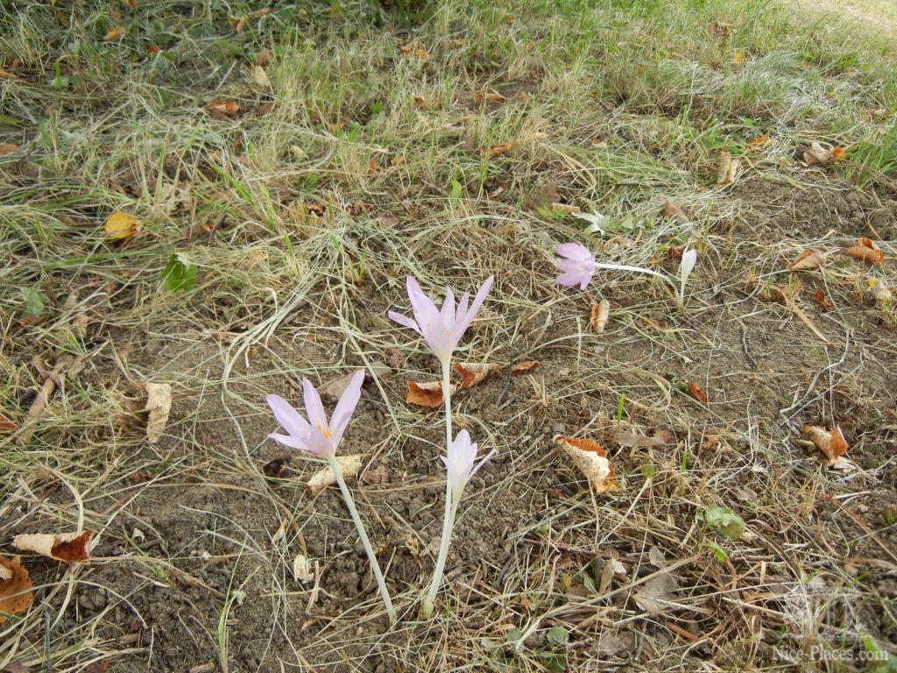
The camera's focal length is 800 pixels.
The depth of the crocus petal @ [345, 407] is 15.6in.
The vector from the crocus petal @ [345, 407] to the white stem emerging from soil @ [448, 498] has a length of 2.9in.
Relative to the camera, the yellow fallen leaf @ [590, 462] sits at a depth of 19.8in.
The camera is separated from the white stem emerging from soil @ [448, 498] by 16.3in.
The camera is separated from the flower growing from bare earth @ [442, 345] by 16.4in.
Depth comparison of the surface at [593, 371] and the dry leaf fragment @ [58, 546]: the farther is the surface at [593, 371].
